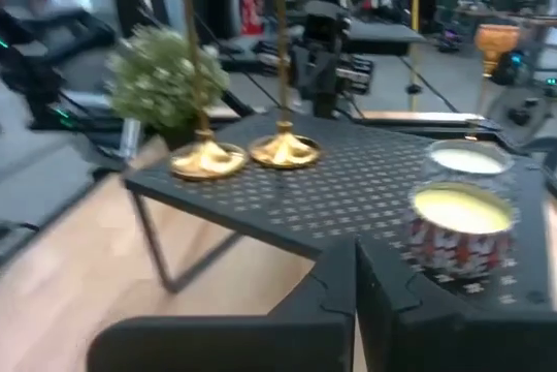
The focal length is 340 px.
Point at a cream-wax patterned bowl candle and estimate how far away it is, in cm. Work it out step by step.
Position in the image: (463, 218)
Edges: (410, 225), (510, 235)
Apparent size = sqrt((510 - 410)^2 + (235 - 225)^2) = 100 px
True size ≈ 5.0 cm
Depth = focal length * true size / apparent size = 340 * 5.0 / 100 = 17.0 cm
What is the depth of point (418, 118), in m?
0.825
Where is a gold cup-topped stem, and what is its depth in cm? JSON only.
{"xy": [214, 160], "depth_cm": 28.7}
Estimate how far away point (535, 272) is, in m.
0.193
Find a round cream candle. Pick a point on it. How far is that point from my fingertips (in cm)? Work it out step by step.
Where the fingertips would meet: at (354, 246), depth ≈ 10.9 cm
Round cream candle: at (465, 160), depth ≈ 23.8 cm
Ahead = object depth - fingertip depth = 23.8 - 10.9 = 12.9 cm
Right of the fingertips ≈ 9.2 cm
Down from the fingertips ≈ -3.9 cm
Total distance = sqrt(ahead^2 + right^2 + down^2) = sqrt(12.9^2 + 9.2^2 + (-3.9)^2) = 16.3 cm
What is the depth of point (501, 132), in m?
0.718
